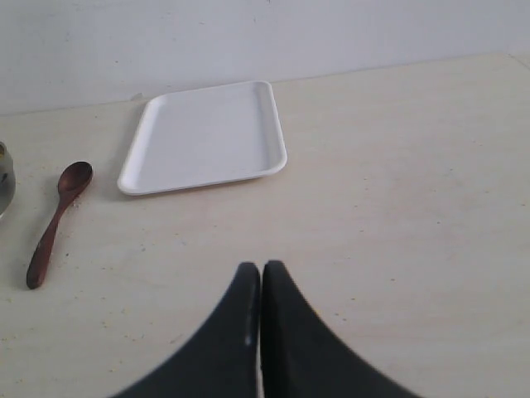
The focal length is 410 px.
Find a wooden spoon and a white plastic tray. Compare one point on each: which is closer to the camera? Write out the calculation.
Wooden spoon: pixel (76, 177), depth ≈ 49.0 cm
White plastic tray: pixel (201, 137), depth ≈ 54.3 cm
Depths: 49.0 < 54.3
Closer: wooden spoon
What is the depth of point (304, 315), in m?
0.087
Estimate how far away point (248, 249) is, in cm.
37.0
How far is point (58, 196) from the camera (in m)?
0.476
